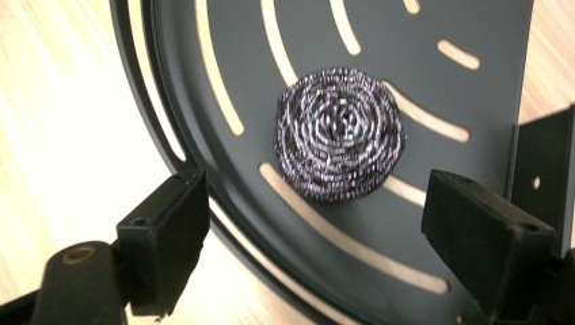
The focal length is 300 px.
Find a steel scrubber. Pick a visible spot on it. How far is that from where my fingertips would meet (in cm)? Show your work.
Where the fingertips would meet: pixel (310, 179), depth ≈ 11.2 cm
Steel scrubber: pixel (339, 134), depth ≈ 12.7 cm
Forward = object depth − fingertip depth = 12.7 − 11.2 = 1.5 cm
Right of the fingertips ≈ 1.4 cm
Down from the fingertips ≈ -1.8 cm
Distance = √(forward² + right² + down²) = √(1.5² + 1.4² + (-1.8)²) = 2.7 cm
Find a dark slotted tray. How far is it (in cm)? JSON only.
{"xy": [475, 39], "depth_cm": 16.5}
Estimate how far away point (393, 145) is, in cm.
12.9
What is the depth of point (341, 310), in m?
0.158
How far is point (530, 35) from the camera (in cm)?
16.3
